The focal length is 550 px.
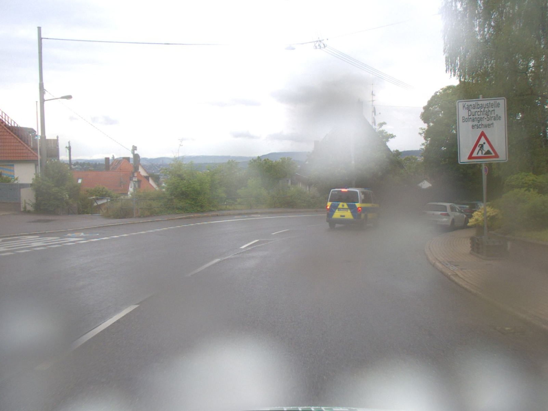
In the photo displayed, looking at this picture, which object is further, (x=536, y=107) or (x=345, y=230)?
(x=536, y=107)

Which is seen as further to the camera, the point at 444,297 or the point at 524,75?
the point at 524,75

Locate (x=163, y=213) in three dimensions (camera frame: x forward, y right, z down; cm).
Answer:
(3046, -605, 42)

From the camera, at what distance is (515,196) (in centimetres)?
2076

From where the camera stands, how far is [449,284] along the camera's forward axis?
35.2 ft

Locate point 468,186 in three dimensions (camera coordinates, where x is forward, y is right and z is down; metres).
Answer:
(58.40, 20.68, -1.95)

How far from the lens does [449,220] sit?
28756 mm

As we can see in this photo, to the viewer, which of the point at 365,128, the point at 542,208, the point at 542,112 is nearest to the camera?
the point at 542,208

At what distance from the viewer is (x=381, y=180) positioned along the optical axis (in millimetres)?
49611

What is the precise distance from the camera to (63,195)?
31790 mm

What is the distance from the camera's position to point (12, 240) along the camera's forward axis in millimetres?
17740

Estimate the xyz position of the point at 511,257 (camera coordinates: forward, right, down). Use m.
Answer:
(13.57, 5.87, 1.23)

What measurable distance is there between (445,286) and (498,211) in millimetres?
12601

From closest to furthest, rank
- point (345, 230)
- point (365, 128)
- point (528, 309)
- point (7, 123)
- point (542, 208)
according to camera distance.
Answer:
point (528, 309) < point (542, 208) < point (345, 230) < point (365, 128) < point (7, 123)

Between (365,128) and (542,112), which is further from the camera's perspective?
(365,128)

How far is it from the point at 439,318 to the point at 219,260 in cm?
736

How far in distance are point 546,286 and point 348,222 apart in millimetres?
17382

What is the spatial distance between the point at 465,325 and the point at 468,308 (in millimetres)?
1205

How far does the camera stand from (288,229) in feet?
86.7

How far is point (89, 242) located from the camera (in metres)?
17.8

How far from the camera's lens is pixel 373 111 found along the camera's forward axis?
55.0 metres

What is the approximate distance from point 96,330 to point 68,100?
28167mm

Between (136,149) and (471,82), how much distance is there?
1782cm
